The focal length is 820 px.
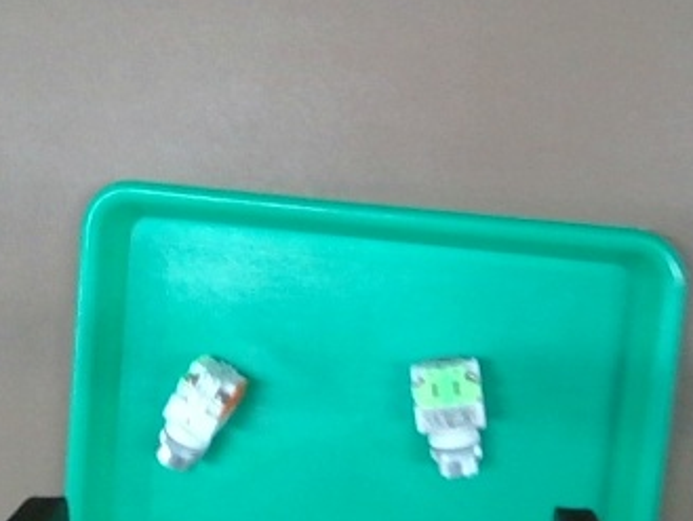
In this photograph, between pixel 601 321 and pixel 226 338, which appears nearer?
pixel 601 321

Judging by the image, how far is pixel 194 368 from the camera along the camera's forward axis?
1.527 ft

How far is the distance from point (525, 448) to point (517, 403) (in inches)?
1.04

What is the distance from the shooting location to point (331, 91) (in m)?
0.469

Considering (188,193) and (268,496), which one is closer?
(188,193)

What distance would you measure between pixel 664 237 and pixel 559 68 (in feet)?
0.363

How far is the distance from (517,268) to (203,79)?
213 mm

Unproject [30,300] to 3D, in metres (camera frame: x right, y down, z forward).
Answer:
(-0.194, 0.025, 0.506)

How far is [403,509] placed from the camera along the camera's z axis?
0.483 m

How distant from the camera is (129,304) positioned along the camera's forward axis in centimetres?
49.5

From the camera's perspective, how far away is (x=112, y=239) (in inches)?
18.90

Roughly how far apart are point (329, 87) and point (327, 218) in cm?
7.7

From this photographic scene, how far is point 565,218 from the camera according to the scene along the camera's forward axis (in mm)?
456

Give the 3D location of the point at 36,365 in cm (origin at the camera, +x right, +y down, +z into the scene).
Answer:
(-19.1, 6.5, 50.9)

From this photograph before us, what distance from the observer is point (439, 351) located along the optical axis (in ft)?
1.548

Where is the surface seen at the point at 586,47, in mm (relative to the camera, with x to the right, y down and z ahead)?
(133, -118, 447)

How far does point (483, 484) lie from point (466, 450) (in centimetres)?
3.7

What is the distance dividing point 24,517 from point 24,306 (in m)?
0.393

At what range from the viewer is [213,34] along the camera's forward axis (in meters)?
0.476

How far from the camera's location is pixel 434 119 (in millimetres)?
462
